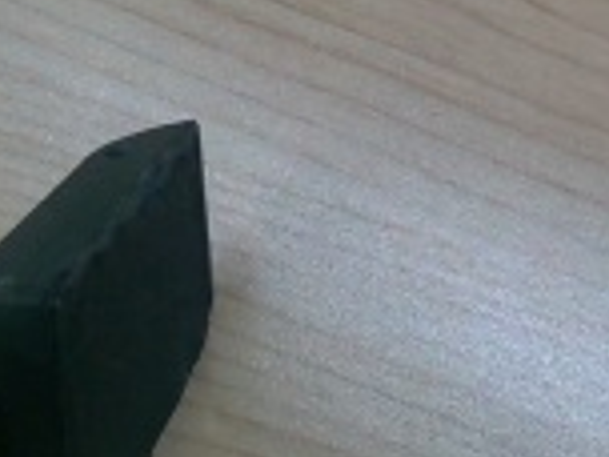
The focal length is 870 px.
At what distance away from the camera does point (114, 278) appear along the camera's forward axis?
0.073 meters

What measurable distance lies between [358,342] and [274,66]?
0.041 meters

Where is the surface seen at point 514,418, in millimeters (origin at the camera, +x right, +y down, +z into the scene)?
(24, 22, 99)

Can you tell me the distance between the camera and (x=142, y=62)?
126 millimetres

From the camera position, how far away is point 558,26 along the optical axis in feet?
0.388

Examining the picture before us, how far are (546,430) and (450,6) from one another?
60 mm

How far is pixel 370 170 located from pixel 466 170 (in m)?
0.013

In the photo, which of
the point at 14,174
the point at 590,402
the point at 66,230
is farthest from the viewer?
the point at 14,174

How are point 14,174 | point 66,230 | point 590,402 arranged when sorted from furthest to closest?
point 14,174, point 590,402, point 66,230

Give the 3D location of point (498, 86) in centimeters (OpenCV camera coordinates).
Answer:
(2.7, -1.9, 11.6)

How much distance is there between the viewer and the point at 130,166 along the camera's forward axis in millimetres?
83

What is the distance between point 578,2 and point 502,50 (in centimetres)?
1.4

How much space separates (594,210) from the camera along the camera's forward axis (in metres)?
0.107

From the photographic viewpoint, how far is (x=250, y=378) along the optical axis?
0.347 ft

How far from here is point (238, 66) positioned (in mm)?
123

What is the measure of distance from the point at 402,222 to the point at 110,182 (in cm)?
4.2

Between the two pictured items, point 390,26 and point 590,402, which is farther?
point 390,26

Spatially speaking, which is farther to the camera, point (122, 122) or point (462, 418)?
point (122, 122)

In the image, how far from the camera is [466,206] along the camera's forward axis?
11.0cm

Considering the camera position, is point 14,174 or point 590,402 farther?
point 14,174

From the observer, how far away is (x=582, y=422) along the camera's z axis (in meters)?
0.098

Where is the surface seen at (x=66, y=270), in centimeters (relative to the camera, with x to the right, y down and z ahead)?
(-1.7, 0.3, 6.7)

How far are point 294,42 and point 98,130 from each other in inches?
1.14
